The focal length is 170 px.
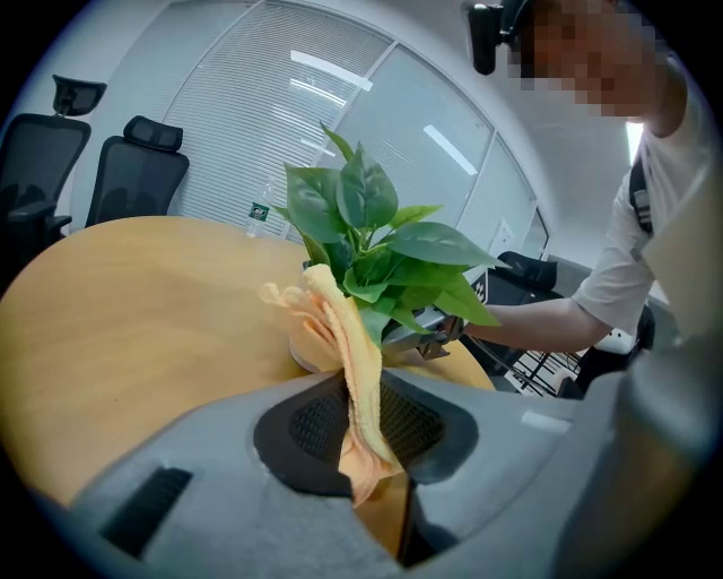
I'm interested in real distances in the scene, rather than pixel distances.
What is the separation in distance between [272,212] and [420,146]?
1057 mm

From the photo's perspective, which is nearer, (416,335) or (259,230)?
(416,335)

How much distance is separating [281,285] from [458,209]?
4.624 feet

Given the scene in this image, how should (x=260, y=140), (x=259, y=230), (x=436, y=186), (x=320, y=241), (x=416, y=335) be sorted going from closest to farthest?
1. (x=320, y=241)
2. (x=416, y=335)
3. (x=259, y=230)
4. (x=260, y=140)
5. (x=436, y=186)

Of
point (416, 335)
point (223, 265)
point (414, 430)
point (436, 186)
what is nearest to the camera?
point (414, 430)

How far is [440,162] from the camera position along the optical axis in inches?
40.00

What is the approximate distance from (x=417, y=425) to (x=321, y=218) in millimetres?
160

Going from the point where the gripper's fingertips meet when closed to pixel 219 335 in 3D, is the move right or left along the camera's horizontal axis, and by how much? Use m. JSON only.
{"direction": "left", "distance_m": 0.159}

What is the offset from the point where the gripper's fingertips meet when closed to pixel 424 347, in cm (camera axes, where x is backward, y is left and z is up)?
(-12.4, -8.2, -3.8)

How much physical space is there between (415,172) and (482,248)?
3.251 feet

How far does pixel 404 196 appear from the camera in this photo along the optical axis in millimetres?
1039

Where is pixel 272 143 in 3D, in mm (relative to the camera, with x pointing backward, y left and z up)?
(-713, 498, 793)

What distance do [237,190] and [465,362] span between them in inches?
49.25

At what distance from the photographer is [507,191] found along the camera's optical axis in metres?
1.297

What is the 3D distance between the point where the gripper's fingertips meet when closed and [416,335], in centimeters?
8.2

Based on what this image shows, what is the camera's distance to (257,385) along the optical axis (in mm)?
122

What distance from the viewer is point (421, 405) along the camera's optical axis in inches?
2.40

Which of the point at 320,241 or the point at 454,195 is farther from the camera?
the point at 454,195

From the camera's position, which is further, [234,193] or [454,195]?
[454,195]

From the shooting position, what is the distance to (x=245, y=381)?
0.119 m

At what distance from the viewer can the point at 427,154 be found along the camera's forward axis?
0.972m

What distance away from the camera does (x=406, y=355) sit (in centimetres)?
28.1

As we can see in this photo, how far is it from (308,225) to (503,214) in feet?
6.683

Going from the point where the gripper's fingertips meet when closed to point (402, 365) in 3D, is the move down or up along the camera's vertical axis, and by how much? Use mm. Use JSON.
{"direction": "down", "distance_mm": 72}

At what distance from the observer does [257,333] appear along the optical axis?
0.178m

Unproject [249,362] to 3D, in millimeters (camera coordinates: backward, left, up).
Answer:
(-139, 110, -74)

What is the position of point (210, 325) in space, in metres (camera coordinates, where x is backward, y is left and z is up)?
(-0.149, 0.168, -0.043)
